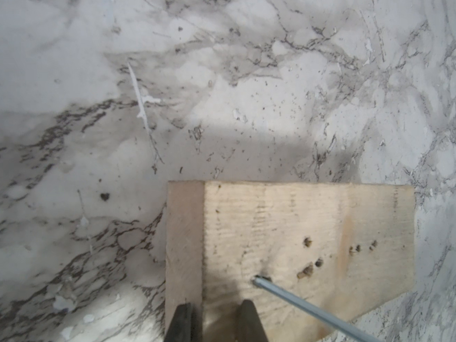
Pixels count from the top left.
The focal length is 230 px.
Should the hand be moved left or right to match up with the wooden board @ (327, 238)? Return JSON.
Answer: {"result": "right"}
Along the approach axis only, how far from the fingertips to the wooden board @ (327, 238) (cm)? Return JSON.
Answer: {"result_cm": 2.7}
